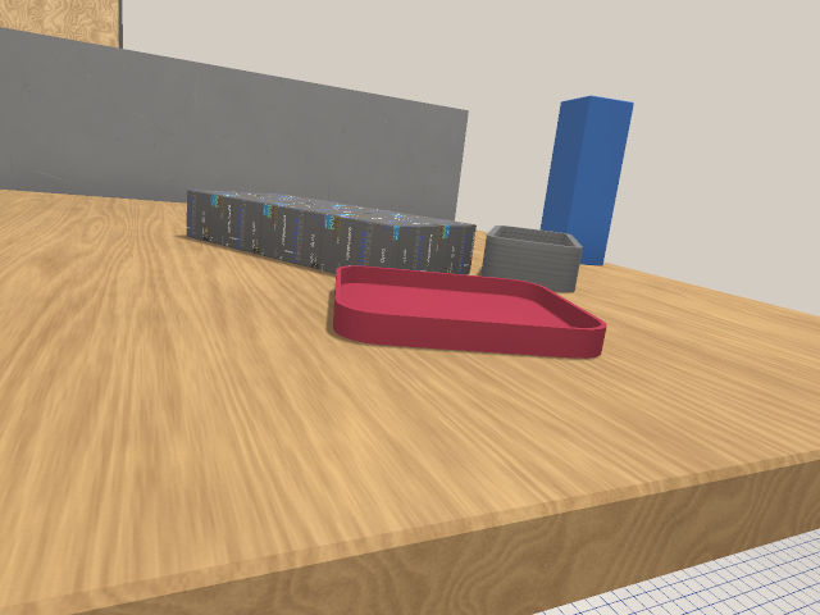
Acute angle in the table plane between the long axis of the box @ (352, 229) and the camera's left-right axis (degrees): 35°
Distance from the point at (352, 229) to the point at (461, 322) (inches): 6 inches
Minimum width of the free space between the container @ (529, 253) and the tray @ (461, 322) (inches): 2 inches
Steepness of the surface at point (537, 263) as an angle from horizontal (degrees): 90°
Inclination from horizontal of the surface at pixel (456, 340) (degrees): 90°
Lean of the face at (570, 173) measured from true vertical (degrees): 1°
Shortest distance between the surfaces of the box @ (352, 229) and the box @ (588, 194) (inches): 7 inches
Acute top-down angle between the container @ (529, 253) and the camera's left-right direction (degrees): 78°
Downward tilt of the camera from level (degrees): 13°
